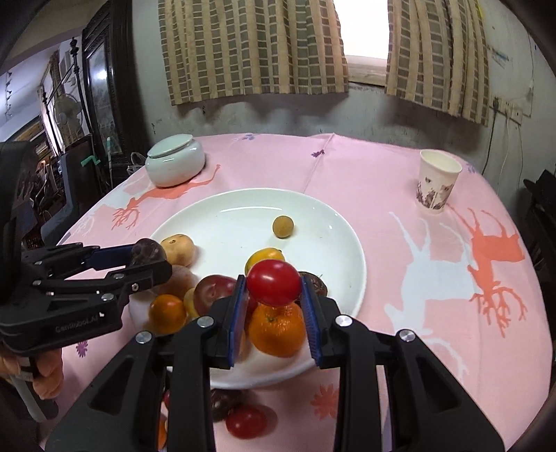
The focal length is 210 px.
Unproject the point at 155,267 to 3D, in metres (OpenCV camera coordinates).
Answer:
(-0.088, 0.030, 0.138)

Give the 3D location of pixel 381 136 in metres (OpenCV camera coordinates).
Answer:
(0.475, -0.405, 0.816)

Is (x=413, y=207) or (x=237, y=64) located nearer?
(x=413, y=207)

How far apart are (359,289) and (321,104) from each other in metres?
0.894

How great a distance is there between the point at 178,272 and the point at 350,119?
0.919m

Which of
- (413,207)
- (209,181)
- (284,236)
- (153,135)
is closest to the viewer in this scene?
(284,236)

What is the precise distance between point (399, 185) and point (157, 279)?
373 mm

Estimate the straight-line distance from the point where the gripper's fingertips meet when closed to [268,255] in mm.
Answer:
70

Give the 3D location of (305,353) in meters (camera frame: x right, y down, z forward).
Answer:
(0.023, 0.097, 0.142)

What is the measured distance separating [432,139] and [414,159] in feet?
1.830

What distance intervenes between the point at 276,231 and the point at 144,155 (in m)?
1.428

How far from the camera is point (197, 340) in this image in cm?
6.2

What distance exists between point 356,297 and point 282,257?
0.079 meters

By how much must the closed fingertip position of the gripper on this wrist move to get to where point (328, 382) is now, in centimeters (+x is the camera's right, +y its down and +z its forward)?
(4.3, 9.3, 1.0)

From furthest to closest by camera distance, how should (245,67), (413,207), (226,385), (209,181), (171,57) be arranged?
(171,57) → (245,67) → (209,181) → (413,207) → (226,385)

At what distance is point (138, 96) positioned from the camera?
3.338 ft

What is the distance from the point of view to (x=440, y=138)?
682 millimetres

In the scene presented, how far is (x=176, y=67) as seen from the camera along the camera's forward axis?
0.820 m

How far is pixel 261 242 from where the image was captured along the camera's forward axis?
26.5cm

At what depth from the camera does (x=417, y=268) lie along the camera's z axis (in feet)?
0.680

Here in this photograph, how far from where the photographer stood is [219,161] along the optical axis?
45.2 centimetres

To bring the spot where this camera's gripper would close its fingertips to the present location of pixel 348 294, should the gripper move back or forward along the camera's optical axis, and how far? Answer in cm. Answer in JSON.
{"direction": "forward", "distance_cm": 5.2}

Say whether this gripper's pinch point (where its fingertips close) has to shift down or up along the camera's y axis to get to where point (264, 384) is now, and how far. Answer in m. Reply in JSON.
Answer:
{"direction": "down", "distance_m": 0.072}

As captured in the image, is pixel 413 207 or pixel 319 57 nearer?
pixel 413 207

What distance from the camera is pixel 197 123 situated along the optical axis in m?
1.090

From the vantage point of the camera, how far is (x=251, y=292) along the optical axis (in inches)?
4.38

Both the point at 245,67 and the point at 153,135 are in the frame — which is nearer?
the point at 245,67
